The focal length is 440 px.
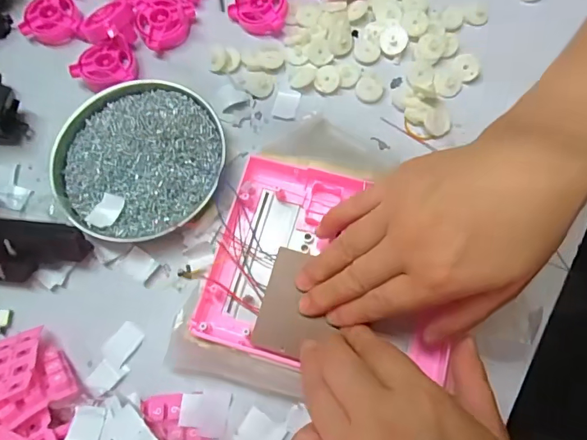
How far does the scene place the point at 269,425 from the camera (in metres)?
0.300

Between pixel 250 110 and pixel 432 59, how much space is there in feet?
0.534

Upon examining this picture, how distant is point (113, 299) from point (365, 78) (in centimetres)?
27.4

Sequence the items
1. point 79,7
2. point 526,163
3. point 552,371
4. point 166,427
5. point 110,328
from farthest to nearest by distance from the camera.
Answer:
point 79,7 → point 552,371 → point 110,328 → point 166,427 → point 526,163

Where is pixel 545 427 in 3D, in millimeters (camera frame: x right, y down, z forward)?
(207, 170, 358)

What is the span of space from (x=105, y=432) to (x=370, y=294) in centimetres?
18.6

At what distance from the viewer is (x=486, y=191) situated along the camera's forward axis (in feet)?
0.690

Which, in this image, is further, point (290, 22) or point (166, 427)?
point (290, 22)

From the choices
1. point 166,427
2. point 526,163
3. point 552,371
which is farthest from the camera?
point 552,371

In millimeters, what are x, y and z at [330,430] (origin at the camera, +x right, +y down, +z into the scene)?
(18, 101, 210)

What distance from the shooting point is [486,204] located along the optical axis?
20.9cm

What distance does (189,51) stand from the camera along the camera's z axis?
1.313ft

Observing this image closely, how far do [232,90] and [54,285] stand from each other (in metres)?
0.213

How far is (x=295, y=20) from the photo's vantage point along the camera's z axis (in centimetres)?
40.1

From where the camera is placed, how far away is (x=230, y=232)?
0.295 meters

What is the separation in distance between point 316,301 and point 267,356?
0.047 meters

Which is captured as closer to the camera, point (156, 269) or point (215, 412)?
point (215, 412)

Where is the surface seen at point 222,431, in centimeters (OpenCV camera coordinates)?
(-4.8, 14.5, 29.8)

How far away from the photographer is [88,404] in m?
0.281

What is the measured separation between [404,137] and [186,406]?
265mm

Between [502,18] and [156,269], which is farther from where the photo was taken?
[502,18]

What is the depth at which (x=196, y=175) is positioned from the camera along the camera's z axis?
35.3 centimetres

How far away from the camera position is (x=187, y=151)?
35.7 centimetres
